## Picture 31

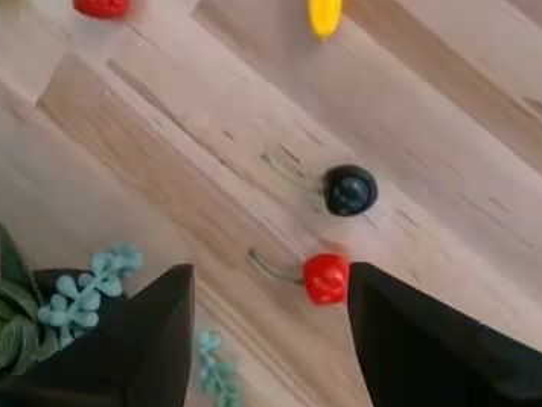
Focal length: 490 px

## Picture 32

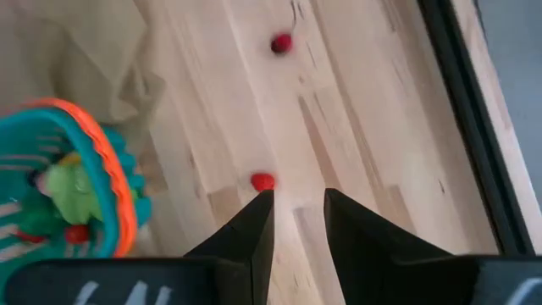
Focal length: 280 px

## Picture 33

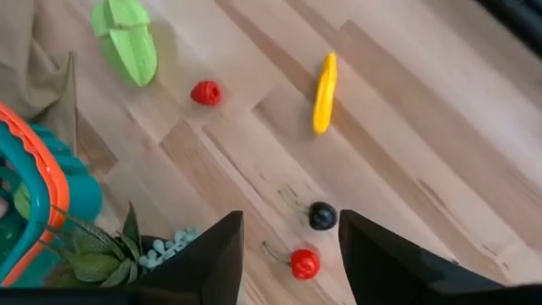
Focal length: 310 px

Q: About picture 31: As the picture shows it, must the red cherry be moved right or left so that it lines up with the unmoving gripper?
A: left
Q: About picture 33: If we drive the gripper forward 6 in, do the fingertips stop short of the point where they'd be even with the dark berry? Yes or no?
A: no
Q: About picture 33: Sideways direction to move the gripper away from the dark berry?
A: left
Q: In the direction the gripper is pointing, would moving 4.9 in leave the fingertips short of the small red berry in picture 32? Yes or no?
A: yes
